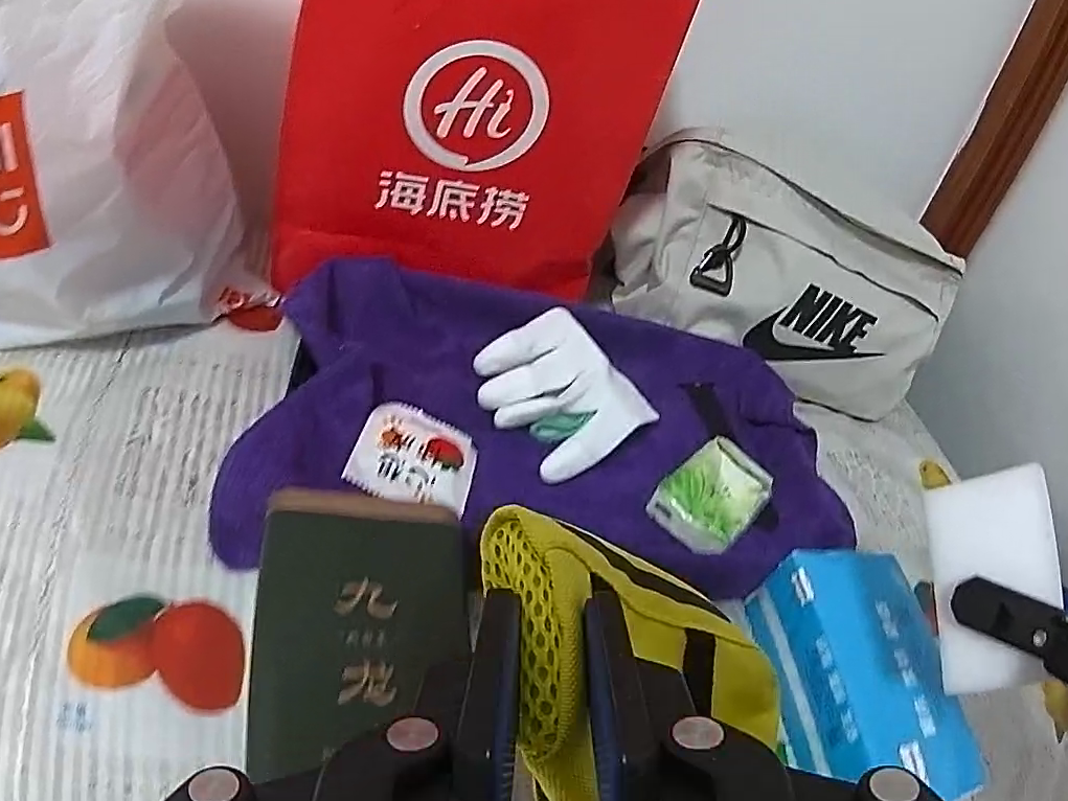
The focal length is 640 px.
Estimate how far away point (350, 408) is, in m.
0.332
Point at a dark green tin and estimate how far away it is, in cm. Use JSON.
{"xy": [341, 641], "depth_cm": 20.1}
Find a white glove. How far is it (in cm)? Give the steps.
Position in the image: (561, 390)
Opposite edges: (504, 335), (607, 455)
Apparent size = √((607 − 504)² + (455 − 335)²) = 158 px
Physical size ≈ 9.7 cm
Depth = focal length × physical size ÷ apparent size = 640 × 9.7 ÷ 158 = 39.3 cm
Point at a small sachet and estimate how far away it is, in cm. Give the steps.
Position in the image: (409, 458)
Opposite edges: (356, 442), (472, 470)
Apparent size = √((472 − 356)² + (470 − 442)²) = 119 px
Physical size ≈ 6.4 cm
Depth = focal length × physical size ÷ apparent size = 640 × 6.4 ÷ 119 = 34.4 cm
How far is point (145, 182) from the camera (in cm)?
25.6
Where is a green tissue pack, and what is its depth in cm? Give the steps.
Position in the image: (707, 500)
Opposite edges: (677, 467), (747, 529)
Apparent size = √((747 − 677)² + (529 − 467)²) = 94 px
Physical size ≈ 5.6 cm
Depth = focal length × physical size ÷ apparent size = 640 × 5.6 ÷ 94 = 38.1 cm
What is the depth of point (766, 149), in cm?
44.3
